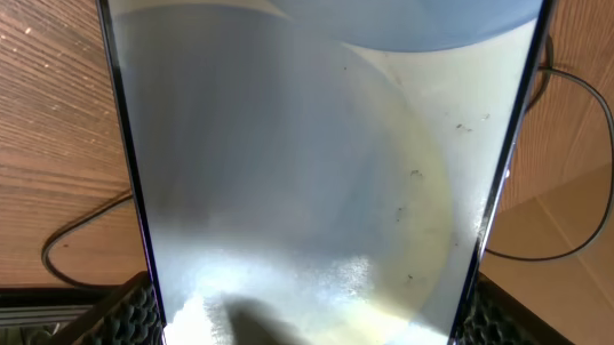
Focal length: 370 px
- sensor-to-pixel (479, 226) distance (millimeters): 77
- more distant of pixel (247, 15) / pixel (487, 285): pixel (487, 285)
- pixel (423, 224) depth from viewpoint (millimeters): 77
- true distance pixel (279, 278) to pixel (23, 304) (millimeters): 399
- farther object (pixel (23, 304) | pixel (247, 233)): pixel (23, 304)
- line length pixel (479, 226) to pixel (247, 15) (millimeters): 61
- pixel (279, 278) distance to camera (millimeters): 84
